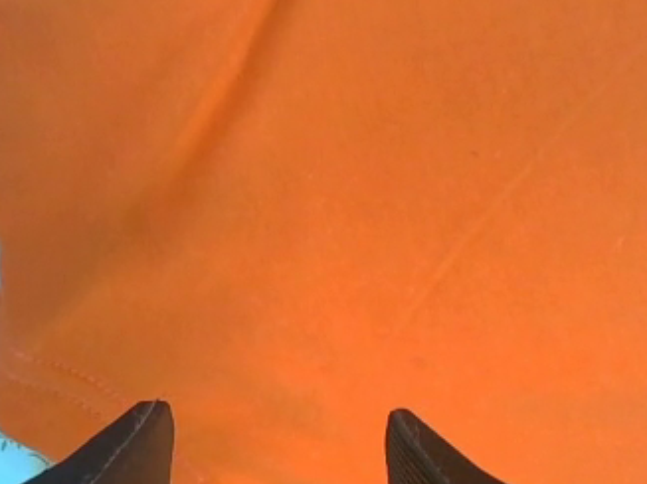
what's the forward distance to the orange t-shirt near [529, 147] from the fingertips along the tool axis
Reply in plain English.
The fingertips would draw level with the orange t-shirt near [529, 147] after a forward move of 11 centimetres.
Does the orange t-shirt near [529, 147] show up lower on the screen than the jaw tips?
No.
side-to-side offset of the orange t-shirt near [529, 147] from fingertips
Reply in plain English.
The sideways correction needed to align the end effector with the orange t-shirt near [529, 147] is 8 centimetres to the right.
